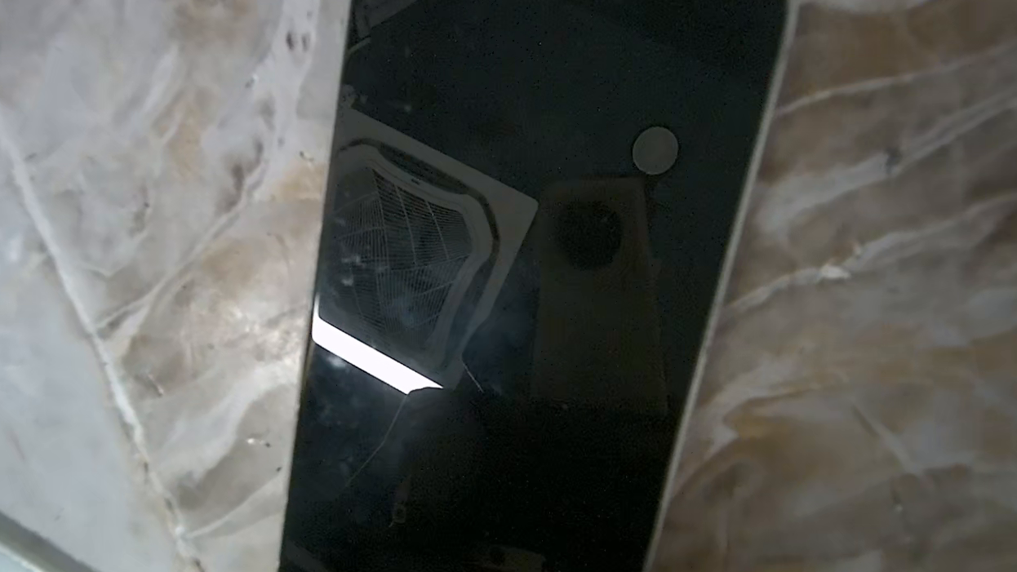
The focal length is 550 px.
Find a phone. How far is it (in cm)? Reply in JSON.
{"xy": [520, 322], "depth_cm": 10.0}
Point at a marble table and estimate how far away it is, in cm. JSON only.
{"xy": [977, 273], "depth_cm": 9.1}
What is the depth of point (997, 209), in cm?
8.9
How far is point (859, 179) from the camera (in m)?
0.092
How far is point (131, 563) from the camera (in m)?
0.129
